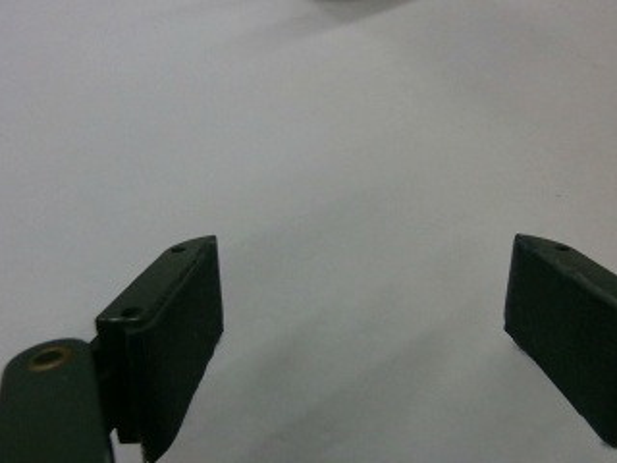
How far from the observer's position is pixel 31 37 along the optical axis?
0.778 feet

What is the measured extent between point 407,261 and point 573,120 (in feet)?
0.35

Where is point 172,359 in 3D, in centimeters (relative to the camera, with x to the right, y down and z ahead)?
(-2.3, 2.2, 7.3)

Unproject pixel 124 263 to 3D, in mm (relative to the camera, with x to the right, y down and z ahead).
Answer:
(-63, 11, 147)

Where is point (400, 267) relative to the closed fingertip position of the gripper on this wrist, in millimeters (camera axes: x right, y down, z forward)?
(15, 4, 27)

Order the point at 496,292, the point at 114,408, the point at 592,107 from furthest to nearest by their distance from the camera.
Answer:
the point at 592,107, the point at 496,292, the point at 114,408

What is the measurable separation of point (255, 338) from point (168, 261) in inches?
2.04

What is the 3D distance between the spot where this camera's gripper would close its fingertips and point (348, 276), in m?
0.03

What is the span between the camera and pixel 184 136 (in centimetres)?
18.3

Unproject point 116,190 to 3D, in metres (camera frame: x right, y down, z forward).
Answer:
(-0.074, -0.016, 0.167)

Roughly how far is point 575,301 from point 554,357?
1.4 centimetres

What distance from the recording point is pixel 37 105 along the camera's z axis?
0.662ft

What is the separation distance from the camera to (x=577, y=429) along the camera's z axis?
0.354ft

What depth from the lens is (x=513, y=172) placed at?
16.1cm

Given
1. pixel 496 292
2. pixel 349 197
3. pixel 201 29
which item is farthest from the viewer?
pixel 201 29

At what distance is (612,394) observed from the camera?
0.220 feet

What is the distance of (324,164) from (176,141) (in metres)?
0.07

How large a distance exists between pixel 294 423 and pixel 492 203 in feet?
0.34

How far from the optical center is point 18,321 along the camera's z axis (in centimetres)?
13.7

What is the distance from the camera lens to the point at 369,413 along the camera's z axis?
4.50 inches

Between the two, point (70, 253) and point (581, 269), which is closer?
point (581, 269)

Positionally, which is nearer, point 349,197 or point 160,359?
point 160,359

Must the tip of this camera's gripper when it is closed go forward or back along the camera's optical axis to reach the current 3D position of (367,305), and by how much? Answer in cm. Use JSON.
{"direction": "forward", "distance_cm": 1.9}

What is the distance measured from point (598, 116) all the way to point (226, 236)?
0.550 feet

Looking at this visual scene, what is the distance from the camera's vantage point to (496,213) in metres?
0.15

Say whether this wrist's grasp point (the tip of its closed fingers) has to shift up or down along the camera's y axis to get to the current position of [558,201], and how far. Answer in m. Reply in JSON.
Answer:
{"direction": "up", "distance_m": 0.019}

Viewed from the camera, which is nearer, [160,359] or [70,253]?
[160,359]
